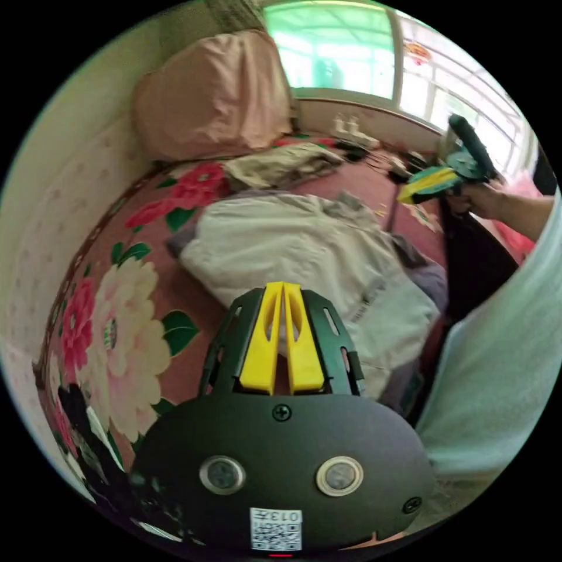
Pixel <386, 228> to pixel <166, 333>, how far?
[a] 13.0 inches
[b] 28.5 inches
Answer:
[b]
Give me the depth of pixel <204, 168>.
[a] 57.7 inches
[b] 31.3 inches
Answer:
[b]
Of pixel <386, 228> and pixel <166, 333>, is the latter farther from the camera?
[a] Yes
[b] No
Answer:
[b]
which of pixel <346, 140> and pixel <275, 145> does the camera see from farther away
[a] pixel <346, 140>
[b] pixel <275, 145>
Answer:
[b]
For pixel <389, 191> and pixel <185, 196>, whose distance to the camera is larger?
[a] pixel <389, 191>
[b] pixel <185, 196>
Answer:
[b]
